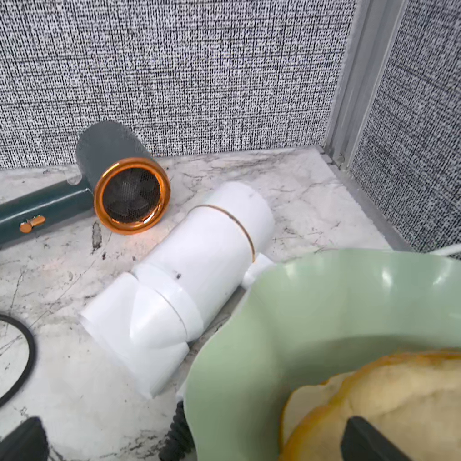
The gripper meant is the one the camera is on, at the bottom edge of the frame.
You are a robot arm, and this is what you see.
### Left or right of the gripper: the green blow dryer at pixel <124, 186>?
left

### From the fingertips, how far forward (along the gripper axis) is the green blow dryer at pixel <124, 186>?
238 millimeters

